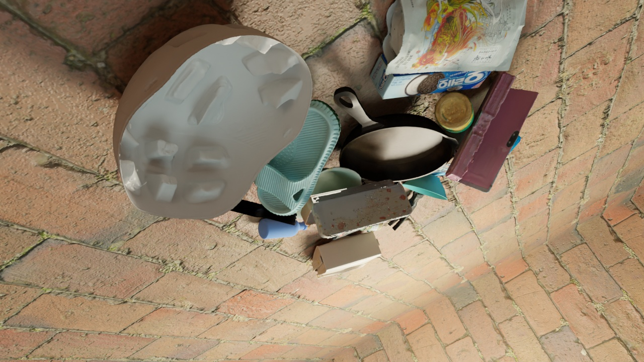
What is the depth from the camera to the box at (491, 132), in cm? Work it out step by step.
Edges: (514, 75), (456, 180)
Physical size parallel to the image plane ≈ 24.5 cm
Size in pixels = √((514 - 456)² + (180 - 75)²) = 120 px
Focal length ≈ 460 px
Depth = focal length × physical size / size in pixels = 460 × 24.5 / 120 = 93.9 cm
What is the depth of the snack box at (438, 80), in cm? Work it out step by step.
Edges: (371, 69), (479, 86)
Physical size parallel to the image plane ≈ 19.4 cm
Size in pixels = √((479 - 371)² + (86 - 69)²) = 109 px
Depth = focal length × physical size / size in pixels = 460 × 19.4 / 109 = 81.9 cm
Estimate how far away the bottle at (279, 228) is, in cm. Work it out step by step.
Edges: (258, 224), (307, 228)
Physical size parallel to the image plane ≈ 11.7 cm
Size in pixels = √((307 - 258)² + (228 - 224)²) = 49 px
Depth = focal length × physical size / size in pixels = 460 × 11.7 / 49 = 109.8 cm
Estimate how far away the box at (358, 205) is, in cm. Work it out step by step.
Edges: (304, 222), (408, 198)
Physical size parallel to the image plane ≈ 22.5 cm
Size in pixels = √((408 - 304)² + (222 - 198)²) = 107 px
Depth = focal length × physical size / size in pixels = 460 × 22.5 / 107 = 96.7 cm
